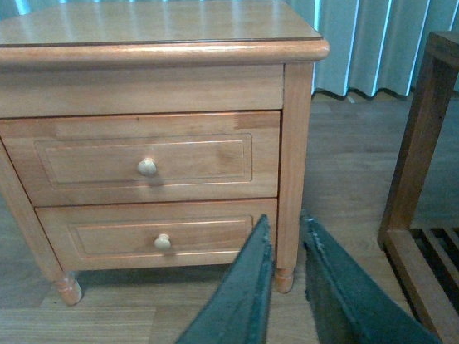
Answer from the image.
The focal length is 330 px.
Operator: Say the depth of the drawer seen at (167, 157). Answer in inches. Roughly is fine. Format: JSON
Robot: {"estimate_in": 18}
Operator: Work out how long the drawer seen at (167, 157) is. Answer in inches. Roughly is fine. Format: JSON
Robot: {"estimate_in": 15}
